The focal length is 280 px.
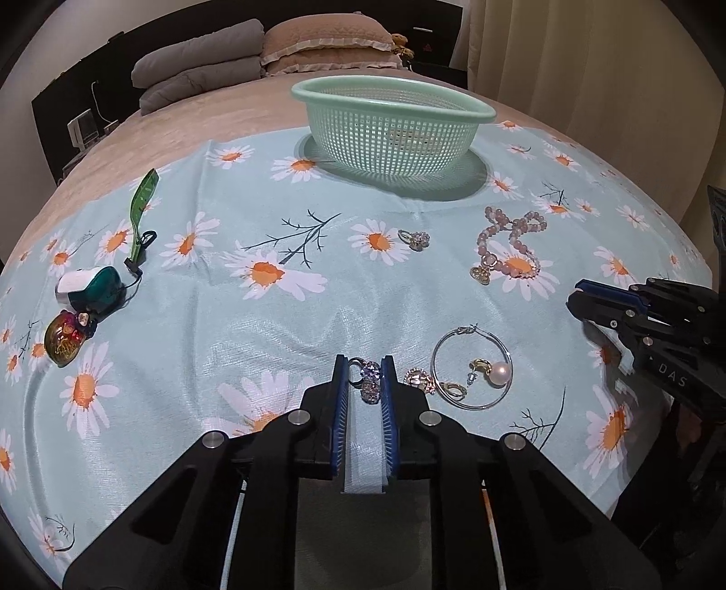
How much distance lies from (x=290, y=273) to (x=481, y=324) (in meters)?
0.113

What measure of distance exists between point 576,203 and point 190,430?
1.392 ft

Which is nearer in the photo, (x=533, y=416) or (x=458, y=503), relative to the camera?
(x=458, y=503)

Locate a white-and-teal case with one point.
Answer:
(91,286)

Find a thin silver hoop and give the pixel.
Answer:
[436,363]

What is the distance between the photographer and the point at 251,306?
0.478ft

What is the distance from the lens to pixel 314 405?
86 millimetres

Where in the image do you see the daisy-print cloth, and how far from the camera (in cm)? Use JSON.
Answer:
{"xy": [281, 345], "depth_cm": 13.2}

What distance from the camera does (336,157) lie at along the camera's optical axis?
0.242 m

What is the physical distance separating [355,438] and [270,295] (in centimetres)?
8.9

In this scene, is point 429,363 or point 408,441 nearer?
point 408,441

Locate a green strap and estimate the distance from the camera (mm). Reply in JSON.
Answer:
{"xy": [140, 204], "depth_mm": 213}

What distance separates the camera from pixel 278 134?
0.987ft

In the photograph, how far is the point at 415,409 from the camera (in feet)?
0.277

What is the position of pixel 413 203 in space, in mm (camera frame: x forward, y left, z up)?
(218, -42, 75)

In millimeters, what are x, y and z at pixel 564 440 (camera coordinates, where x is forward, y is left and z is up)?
(103, -106, -76)

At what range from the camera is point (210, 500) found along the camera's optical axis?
43 mm

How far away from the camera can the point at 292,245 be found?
178 mm

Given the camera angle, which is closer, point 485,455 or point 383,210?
point 485,455

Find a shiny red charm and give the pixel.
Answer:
[63,340]

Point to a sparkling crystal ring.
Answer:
(370, 381)

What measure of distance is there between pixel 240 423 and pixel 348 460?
5.0 centimetres

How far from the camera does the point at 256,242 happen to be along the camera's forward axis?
178mm
